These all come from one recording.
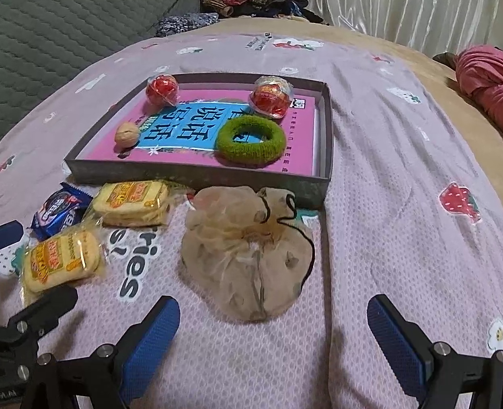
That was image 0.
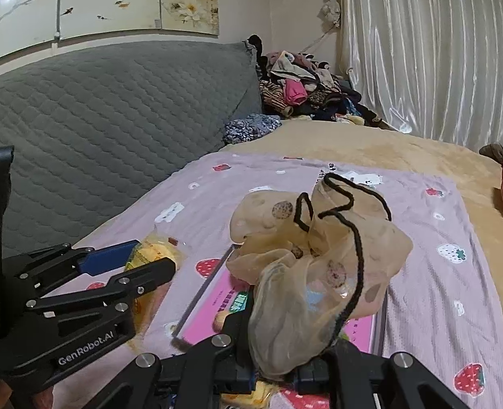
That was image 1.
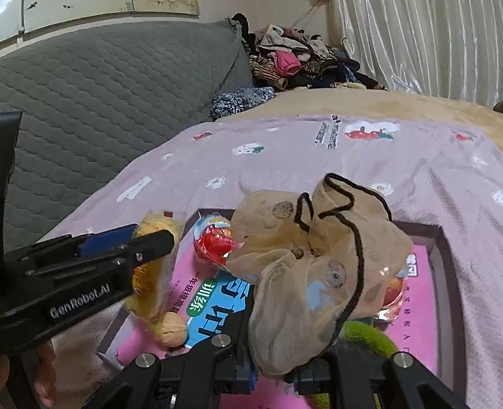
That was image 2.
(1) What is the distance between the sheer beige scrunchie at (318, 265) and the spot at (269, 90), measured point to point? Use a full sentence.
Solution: The spot at (269, 90) lies at a distance from the sheer beige scrunchie at (318, 265) of about 1.342 m.
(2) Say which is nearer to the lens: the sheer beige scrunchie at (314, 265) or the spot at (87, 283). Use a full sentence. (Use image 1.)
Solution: Measured from the camera, the closer of the sheer beige scrunchie at (314, 265) and the spot at (87, 283) is the sheer beige scrunchie at (314, 265).
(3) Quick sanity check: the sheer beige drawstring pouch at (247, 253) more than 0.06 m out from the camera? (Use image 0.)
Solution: Yes.
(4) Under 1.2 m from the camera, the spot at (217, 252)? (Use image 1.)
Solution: Yes.
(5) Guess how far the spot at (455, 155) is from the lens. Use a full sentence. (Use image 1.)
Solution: From where the picture was taken, the spot at (455, 155) is about 0.957 m away.
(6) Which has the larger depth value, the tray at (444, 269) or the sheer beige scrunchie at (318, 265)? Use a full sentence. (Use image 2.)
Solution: Of the tray at (444, 269) and the sheer beige scrunchie at (318, 265), the more remote from the camera is the tray.
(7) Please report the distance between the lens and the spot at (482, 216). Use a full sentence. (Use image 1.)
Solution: The camera is separated from the spot at (482, 216) by 0.506 m.
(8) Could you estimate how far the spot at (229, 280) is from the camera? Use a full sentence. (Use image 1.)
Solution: The estimated depth of the spot at (229, 280) from the camera is 0.450 m.
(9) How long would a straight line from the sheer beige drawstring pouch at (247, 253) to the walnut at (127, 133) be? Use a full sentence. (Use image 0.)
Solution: The distance from the sheer beige drawstring pouch at (247, 253) to the walnut at (127, 133) is 0.225 m.
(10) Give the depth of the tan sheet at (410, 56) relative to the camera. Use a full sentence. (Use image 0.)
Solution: In camera coordinates, the tan sheet at (410, 56) has a depth of 0.815 m.
